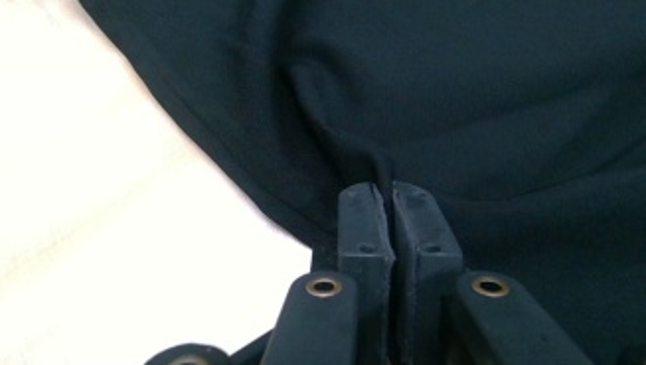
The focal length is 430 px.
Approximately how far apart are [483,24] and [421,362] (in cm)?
10.9

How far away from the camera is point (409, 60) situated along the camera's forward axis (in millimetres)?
128

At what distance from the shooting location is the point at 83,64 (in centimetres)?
14.4

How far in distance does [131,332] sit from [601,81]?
0.153 metres

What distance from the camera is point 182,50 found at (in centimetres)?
13.1

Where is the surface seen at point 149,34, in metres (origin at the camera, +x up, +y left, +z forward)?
(0.045, 0.053, 0.134)

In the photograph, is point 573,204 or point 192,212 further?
point 192,212

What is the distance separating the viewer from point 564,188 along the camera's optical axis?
4.05 inches

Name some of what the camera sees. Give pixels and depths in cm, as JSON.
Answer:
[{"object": "cloth", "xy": [532, 85], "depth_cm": 12.4}]

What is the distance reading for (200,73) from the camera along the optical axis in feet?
0.413

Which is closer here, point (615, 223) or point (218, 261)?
point (615, 223)

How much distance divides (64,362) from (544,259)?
12.3 centimetres

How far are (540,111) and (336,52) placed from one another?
61 mm

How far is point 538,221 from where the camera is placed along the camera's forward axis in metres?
0.098

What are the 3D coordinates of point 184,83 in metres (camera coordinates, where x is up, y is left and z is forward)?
(0.028, 0.039, 0.123)

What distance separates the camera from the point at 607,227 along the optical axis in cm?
10.0

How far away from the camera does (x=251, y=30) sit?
135 millimetres
